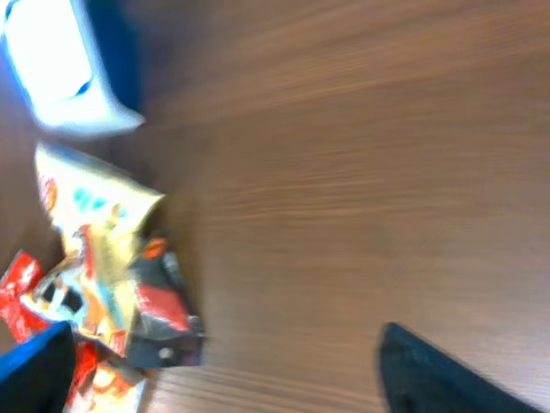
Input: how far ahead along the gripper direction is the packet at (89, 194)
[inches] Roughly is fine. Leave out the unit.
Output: 9
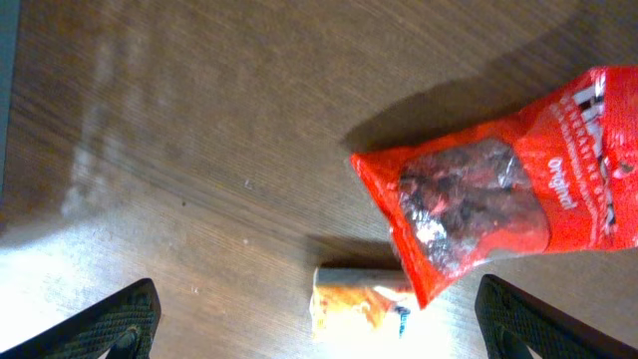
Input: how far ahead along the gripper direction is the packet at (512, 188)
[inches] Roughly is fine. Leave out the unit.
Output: 4
